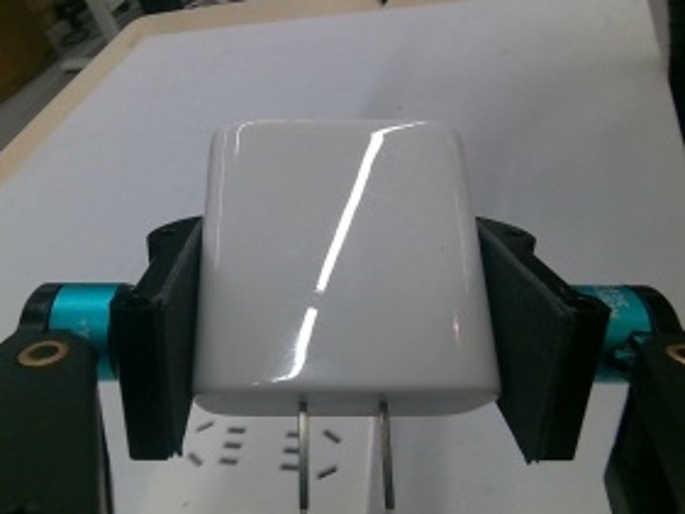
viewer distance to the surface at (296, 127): 0.11 m
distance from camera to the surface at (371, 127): 0.11 m
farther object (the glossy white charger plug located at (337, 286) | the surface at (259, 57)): the surface at (259, 57)
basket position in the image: no basket in this image
